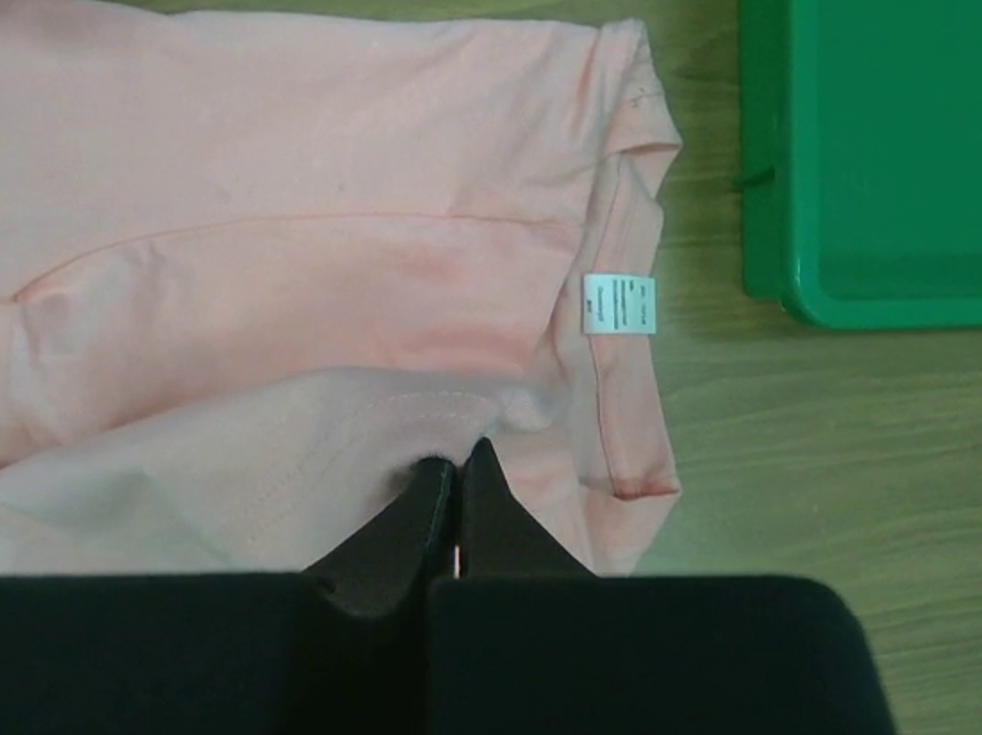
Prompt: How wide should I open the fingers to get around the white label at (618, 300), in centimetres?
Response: Close to 3.3 centimetres.

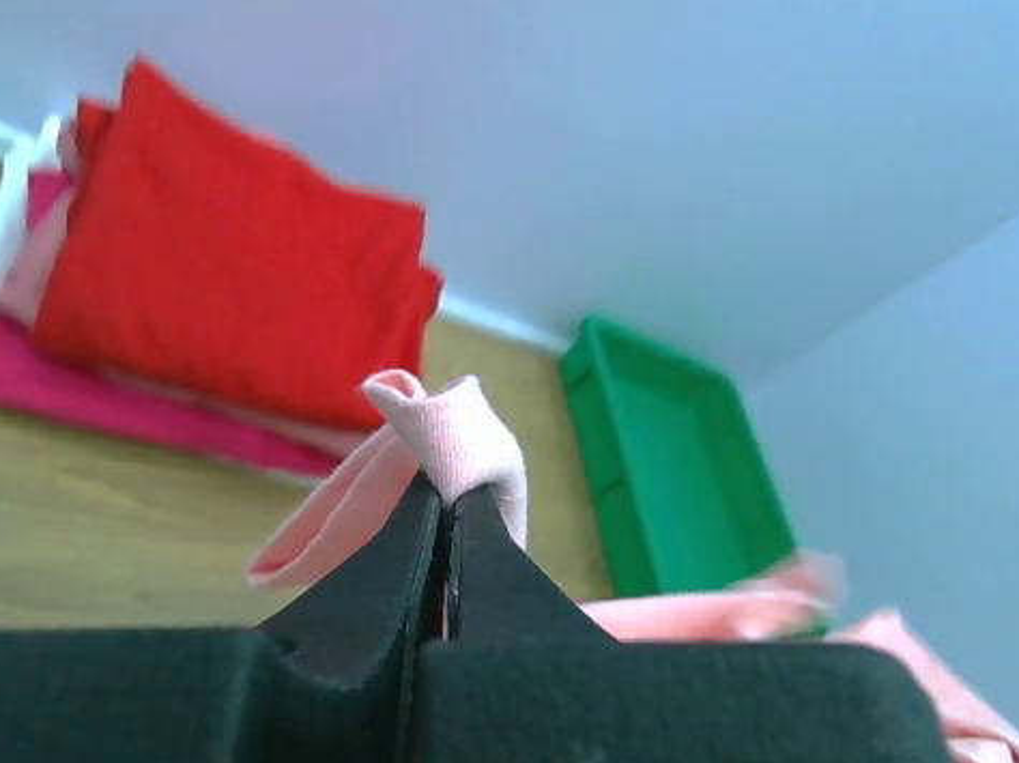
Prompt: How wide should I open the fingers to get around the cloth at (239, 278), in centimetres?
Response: Close to 24.5 centimetres.

